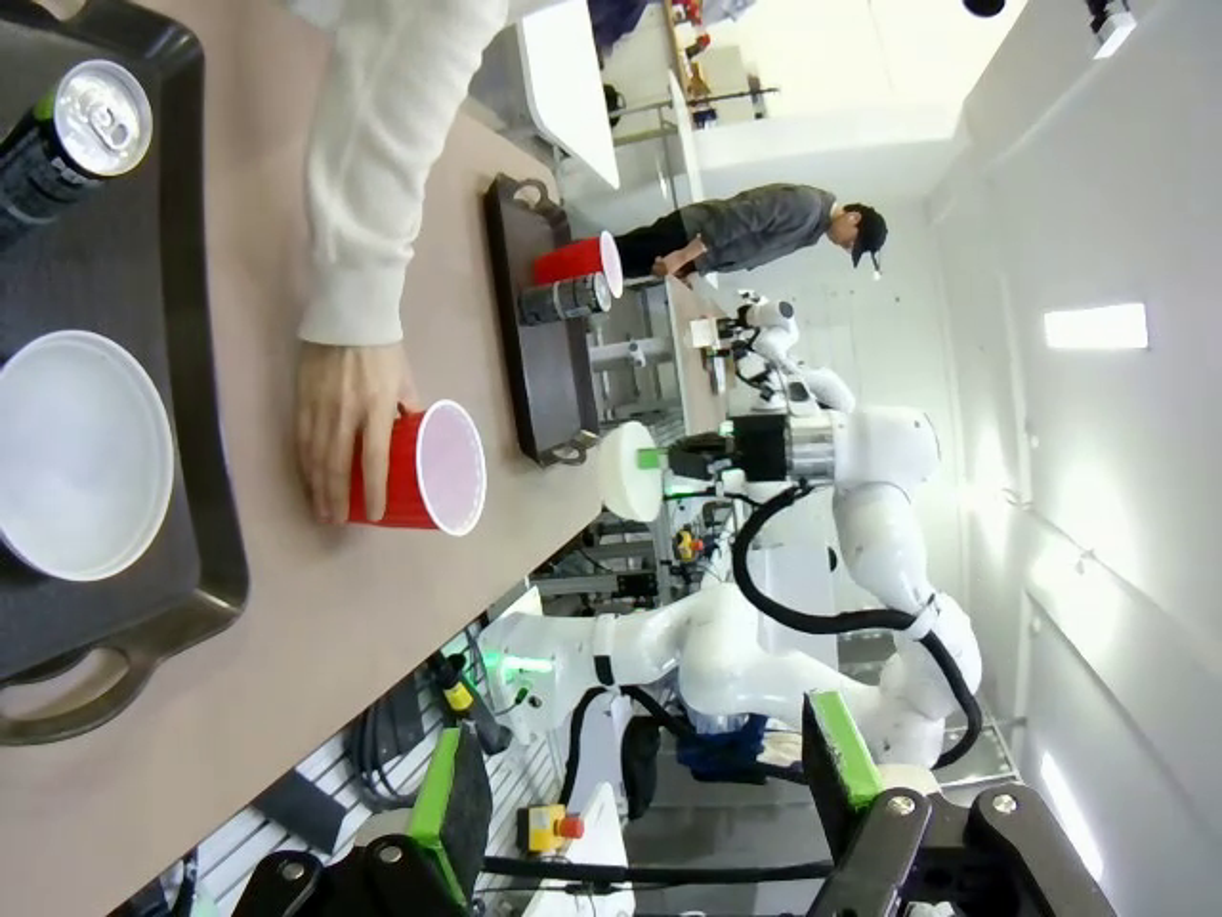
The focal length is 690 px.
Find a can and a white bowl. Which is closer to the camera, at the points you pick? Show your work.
Can: pixel (579, 297), depth ≈ 85.8 cm
White bowl: pixel (86, 440), depth ≈ 29.5 cm
Depths: 29.5 < 85.8
Closer to the camera: white bowl
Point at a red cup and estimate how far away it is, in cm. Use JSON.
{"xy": [440, 472], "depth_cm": 50.2}
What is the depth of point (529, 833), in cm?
102.3
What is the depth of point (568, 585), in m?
2.647
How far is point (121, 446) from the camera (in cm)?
31.0
